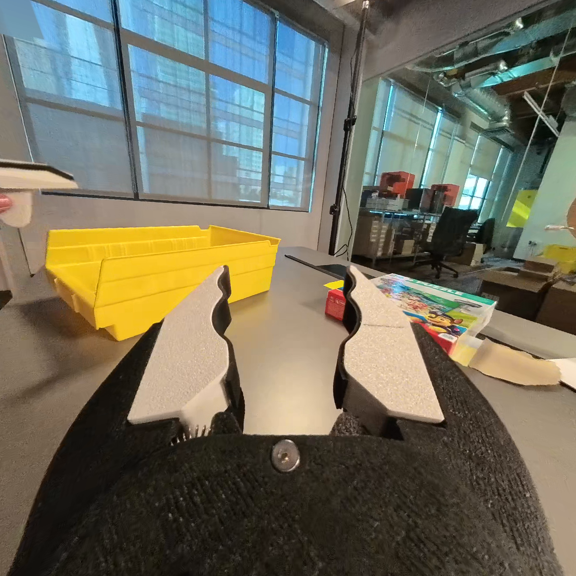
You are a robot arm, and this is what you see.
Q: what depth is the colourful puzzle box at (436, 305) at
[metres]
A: 0.360 metres.
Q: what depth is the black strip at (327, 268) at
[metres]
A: 0.682 metres.
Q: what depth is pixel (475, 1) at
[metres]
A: 2.085 metres.
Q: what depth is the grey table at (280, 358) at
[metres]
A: 0.276 metres.
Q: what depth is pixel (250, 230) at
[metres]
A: 3.211 metres.
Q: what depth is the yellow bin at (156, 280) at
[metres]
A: 0.284 metres.
